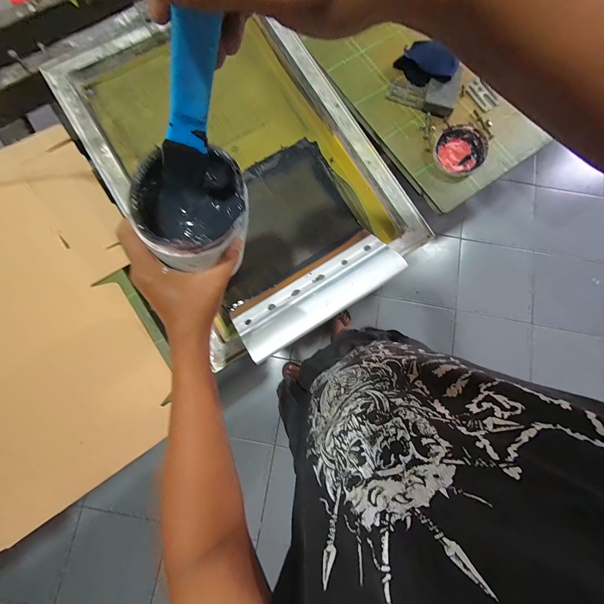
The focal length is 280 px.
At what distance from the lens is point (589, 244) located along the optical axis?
136.7 cm

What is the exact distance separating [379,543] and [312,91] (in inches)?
27.31

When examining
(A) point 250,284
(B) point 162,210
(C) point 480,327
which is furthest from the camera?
(C) point 480,327

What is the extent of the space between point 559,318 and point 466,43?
84.53 inches

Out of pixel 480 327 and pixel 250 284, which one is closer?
pixel 250 284

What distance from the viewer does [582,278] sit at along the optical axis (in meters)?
1.516

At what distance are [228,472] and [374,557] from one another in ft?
0.566

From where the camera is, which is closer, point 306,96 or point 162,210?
point 162,210

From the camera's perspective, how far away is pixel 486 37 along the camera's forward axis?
0.469ft

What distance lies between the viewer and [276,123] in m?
0.569

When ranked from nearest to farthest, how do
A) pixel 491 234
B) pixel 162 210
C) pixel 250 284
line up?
pixel 162 210
pixel 250 284
pixel 491 234

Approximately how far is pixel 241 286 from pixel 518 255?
1848 mm

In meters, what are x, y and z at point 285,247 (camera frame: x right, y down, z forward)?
(-0.032, -0.102, 0.528)

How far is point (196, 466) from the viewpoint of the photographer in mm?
287

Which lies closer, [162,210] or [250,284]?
[162,210]

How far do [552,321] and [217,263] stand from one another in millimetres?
2186

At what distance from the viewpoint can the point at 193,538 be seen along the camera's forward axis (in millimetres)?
266

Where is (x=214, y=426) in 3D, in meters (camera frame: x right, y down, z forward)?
(-0.097, 0.136, 0.309)

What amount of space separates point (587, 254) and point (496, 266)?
0.438 metres

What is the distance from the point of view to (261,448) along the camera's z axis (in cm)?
127.9

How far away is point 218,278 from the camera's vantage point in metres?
0.285

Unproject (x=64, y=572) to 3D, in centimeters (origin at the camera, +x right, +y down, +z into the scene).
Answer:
(-101.4, 115.1, 120.1)

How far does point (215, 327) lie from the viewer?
0.505 m
